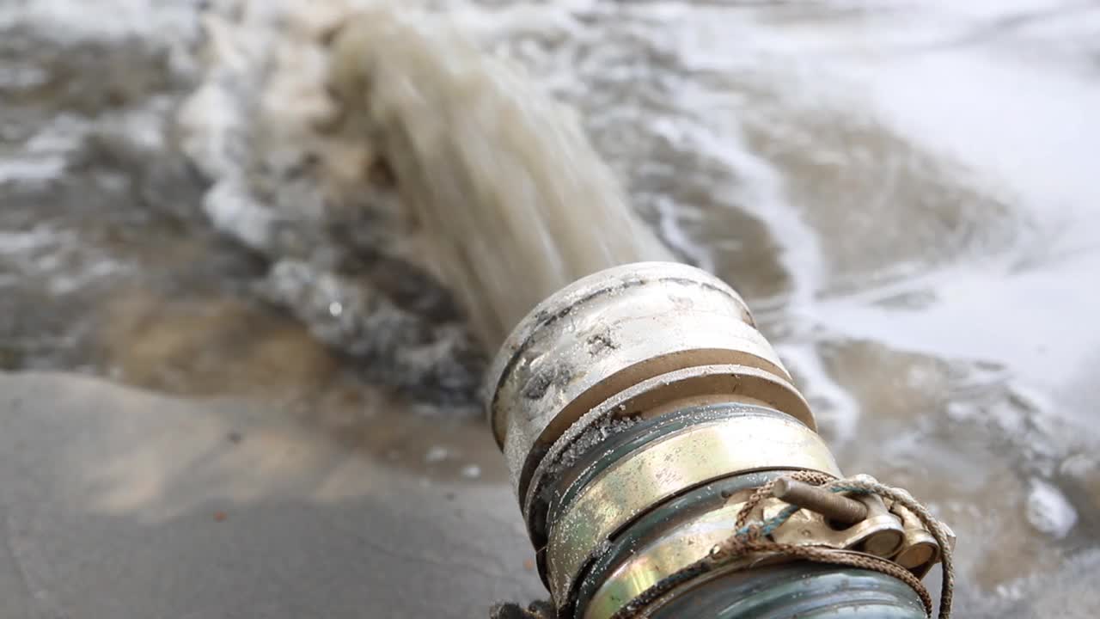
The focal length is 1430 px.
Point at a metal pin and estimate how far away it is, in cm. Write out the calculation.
Position in the image: (820, 501)
Opposite edges: (773, 486), (866, 517)
Apparent size = √((866 - 773)² + (517 - 486)²) = 98 px
Actual size ≈ 3.7 cm
Depth = focal length · actual size / apparent size = 1430 · 3.7 / 98 = 54.0 cm
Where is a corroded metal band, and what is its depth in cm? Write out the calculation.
Position in the image: (613, 348)
Opposite edges: (490, 401), (738, 297)
Apparent size = √((738 - 490)² + (401 - 297)²) = 269 px
Actual size ≈ 12.0 cm
Depth = focal length · actual size / apparent size = 1430 · 12.0 / 269 = 63.8 cm
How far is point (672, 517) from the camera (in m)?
0.565
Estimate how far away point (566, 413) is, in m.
0.620
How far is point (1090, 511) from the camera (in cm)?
80.1
